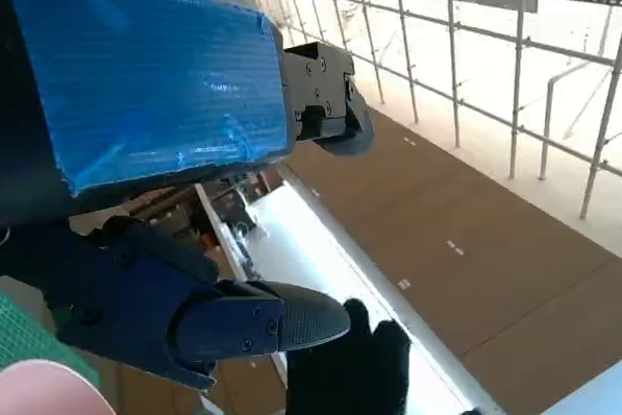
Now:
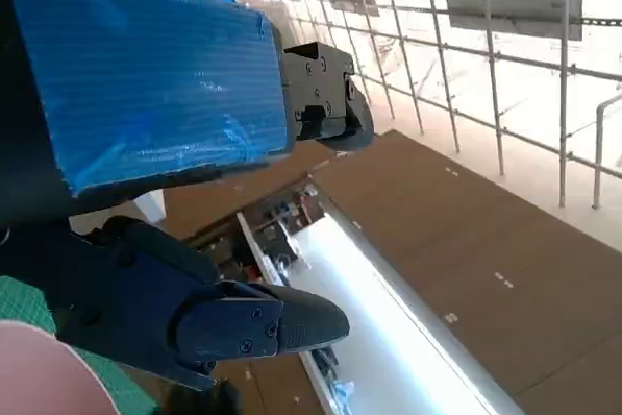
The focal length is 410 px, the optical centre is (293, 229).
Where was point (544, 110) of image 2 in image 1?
[499, 82]
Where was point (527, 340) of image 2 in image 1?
[474, 304]
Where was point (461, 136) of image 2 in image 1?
[419, 106]
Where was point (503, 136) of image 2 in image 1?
[460, 107]
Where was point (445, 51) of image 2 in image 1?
[407, 19]
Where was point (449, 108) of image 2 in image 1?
[409, 78]
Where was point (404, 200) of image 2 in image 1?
[363, 169]
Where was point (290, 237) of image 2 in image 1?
[248, 205]
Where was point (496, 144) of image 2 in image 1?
[453, 115]
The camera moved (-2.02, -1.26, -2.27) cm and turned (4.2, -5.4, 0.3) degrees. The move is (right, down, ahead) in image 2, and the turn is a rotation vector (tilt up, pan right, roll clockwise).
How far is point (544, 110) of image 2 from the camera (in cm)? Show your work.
Same point in image 1: (499, 82)
Lens distortion: small
With the camera's turn undone = (499, 82) rotated by (-4.2, 5.4, -0.3) degrees = (543, 107)
Disparity in y = 107 − 110 = -3 px, too small to triangulate
Depth by eye ≈ 282.1 cm
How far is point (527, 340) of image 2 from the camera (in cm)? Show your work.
Same point in image 1: (474, 304)
Lens distortion: small
With the camera's turn undone = (474, 304) rotated by (-4.2, 5.4, -0.3) degrees = (526, 339)
Disparity in x = 526 − 527 = -1 px, too small to triangulate
Depth by eye ≈ 178.1 cm
